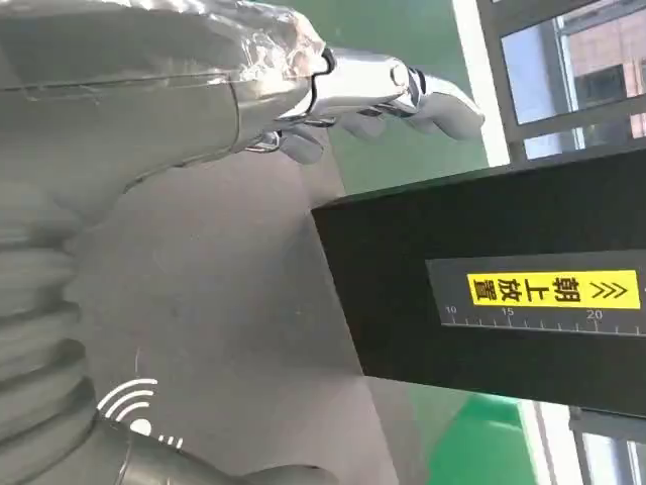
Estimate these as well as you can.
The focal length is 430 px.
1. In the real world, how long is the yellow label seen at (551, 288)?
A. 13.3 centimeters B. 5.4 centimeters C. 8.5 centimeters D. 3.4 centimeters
C
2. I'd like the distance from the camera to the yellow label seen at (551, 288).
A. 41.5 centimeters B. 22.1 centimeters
B
